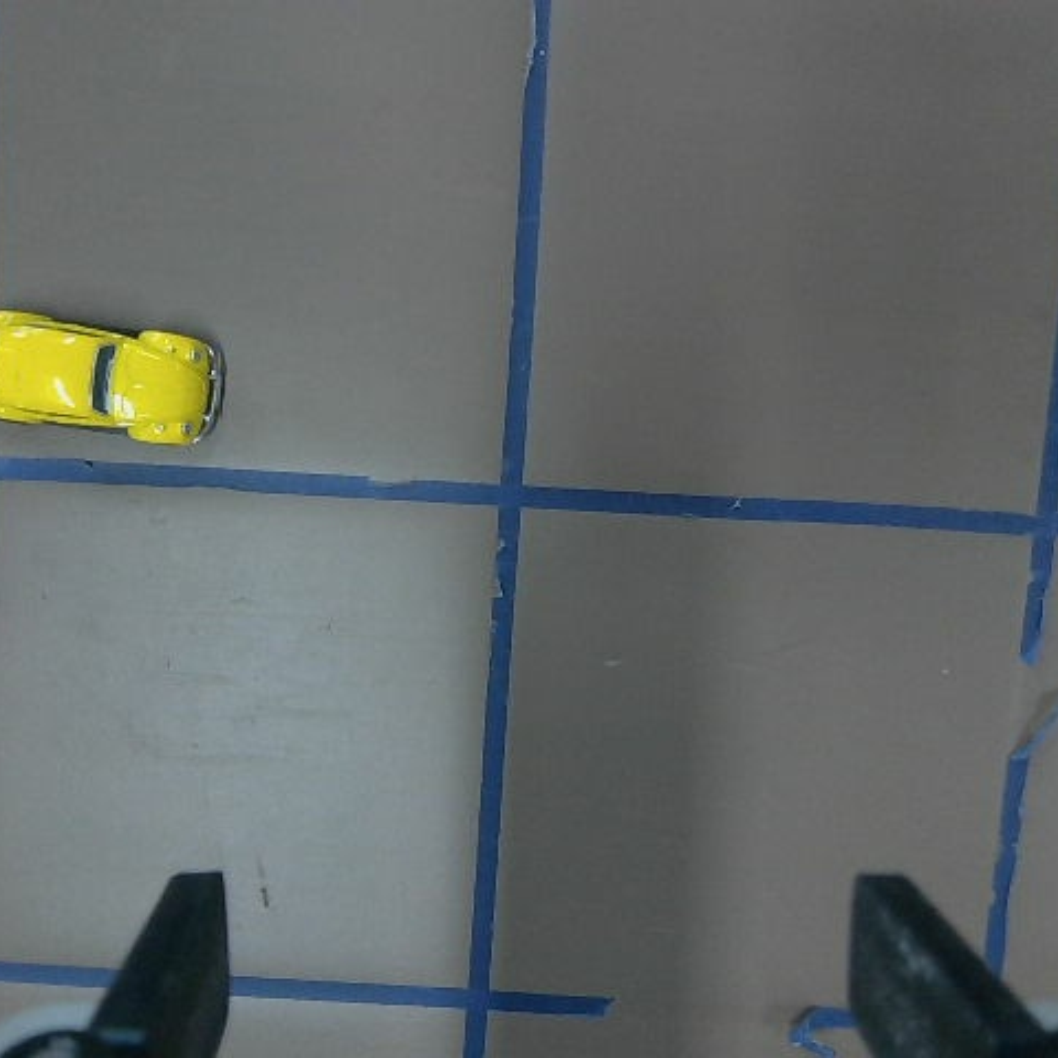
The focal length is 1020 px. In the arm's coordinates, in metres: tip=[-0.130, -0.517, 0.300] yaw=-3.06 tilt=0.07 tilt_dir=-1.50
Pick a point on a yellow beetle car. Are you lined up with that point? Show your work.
Yellow beetle car: pixel (27, 364)
Going straight down, the gripper lands at: (484, 626)
Error right in the image ≈ -0.188 m
Error up in the image ≈ 0.119 m
Image right, in the arm's axes = (cos(yaw), sin(yaw)) = (cos(-3.06), sin(-3.06)) = (-0.997, -0.082)
Image up, in the arm's axes = (-sin(yaw), cos(yaw)) = (0.082, -0.997)
Move = error right · image right + error up · image up = -0.188 · (-0.997, -0.082) + 0.119 · (0.082, -0.997) = (0.197, -0.103) m
New position = tip + move = (-0.130, -0.517) + (0.197, -0.103) = (0.067, -0.620) m
Length of the move = √(0.197² + (-0.103)²) = 0.222 m
Lined up (within 0.02 m)? 0.222 ≥ 0.02, so no
